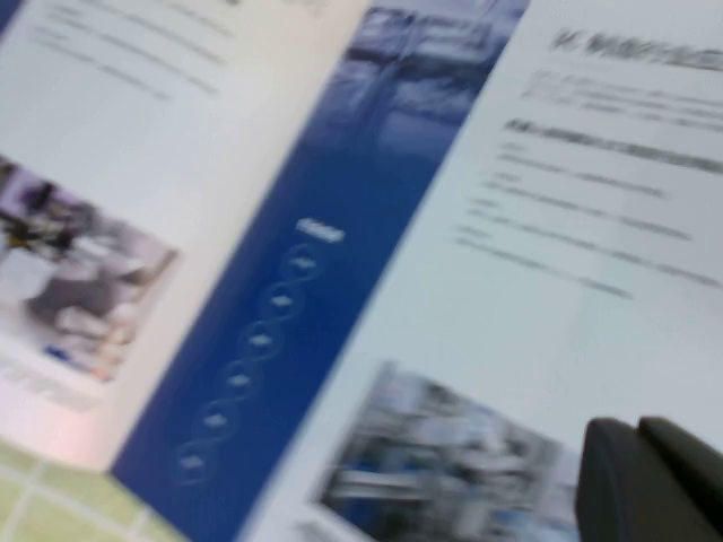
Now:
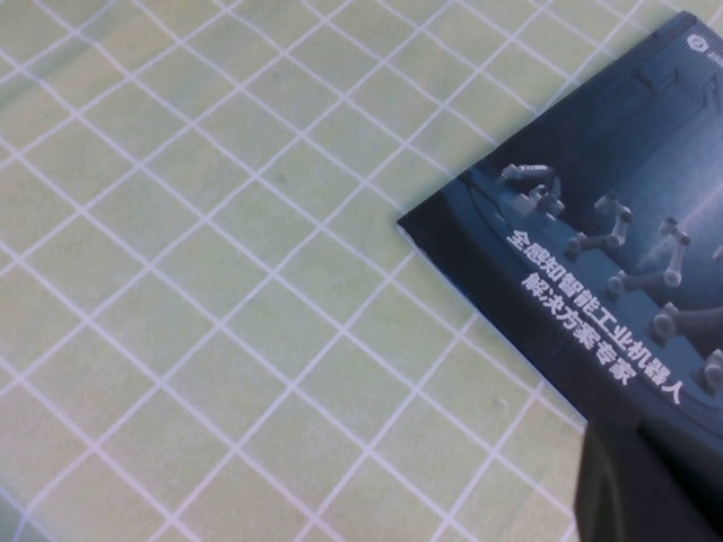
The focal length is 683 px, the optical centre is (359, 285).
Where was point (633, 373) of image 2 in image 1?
out of view
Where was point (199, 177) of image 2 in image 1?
out of view
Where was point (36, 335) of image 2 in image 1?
out of view
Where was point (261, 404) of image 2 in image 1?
out of view
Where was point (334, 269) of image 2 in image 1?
out of view
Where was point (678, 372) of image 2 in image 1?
out of view
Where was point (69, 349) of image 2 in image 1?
out of view
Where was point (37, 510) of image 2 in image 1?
out of view
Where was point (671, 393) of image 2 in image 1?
out of view
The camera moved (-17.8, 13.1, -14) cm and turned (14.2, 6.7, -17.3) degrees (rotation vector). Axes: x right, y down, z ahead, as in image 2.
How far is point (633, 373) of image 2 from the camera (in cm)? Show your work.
Same point in image 1: out of view, so can't triangulate
Estimated depth ≈ 36.4 cm
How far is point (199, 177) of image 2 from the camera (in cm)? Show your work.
Same point in image 1: out of view, so can't triangulate
Estimated depth ≈ 37.6 cm
